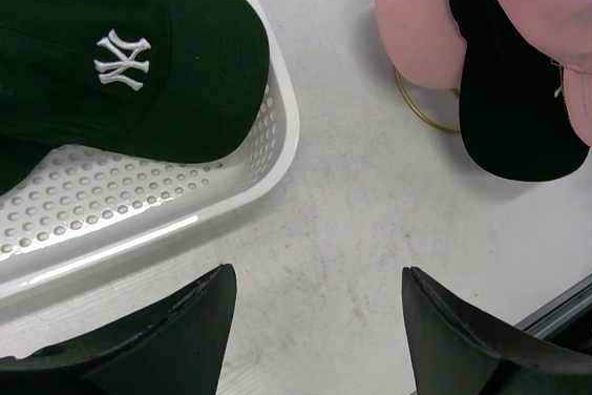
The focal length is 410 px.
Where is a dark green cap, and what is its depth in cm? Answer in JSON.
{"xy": [141, 63], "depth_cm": 26.5}
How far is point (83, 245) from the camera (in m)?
0.32
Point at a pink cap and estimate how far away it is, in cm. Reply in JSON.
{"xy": [425, 45], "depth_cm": 38.3}
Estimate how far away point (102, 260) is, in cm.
26.0
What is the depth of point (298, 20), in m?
0.44
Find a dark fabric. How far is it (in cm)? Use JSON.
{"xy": [519, 134], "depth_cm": 39.8}
